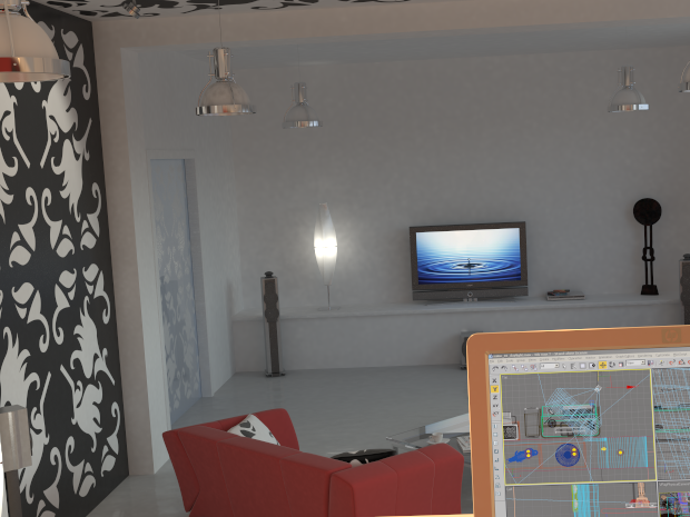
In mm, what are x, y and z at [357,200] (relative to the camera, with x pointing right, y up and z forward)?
(156, 689, 11776)

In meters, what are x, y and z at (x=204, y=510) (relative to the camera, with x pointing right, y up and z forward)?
(-0.89, -1.61, 6.36)

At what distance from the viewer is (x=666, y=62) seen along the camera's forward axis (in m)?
11.2

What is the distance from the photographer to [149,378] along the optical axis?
25.8 feet

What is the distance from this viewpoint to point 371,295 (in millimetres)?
11879

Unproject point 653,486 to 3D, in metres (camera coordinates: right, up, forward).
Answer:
(0.34, -0.25, 1.07)

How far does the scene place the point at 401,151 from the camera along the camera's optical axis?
11655mm

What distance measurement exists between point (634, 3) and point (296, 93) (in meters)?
3.33

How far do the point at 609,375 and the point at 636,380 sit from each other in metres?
0.03

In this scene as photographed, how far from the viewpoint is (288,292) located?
39.4 ft

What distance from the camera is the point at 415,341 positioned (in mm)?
11266

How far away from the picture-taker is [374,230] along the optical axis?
11.8 meters

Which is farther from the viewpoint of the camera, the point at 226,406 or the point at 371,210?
the point at 371,210

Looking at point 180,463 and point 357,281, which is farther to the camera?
point 357,281

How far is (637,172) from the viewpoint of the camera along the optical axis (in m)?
11.4

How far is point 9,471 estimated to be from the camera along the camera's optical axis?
18.2 ft

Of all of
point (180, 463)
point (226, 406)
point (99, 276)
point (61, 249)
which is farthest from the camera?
point (226, 406)

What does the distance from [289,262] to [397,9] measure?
515cm

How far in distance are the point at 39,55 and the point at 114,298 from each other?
467 centimetres

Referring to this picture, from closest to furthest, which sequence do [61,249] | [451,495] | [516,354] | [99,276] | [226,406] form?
[516,354], [451,495], [61,249], [99,276], [226,406]

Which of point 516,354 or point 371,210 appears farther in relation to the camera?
point 371,210

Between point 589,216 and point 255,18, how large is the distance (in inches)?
218

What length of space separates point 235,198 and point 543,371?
10.9 meters
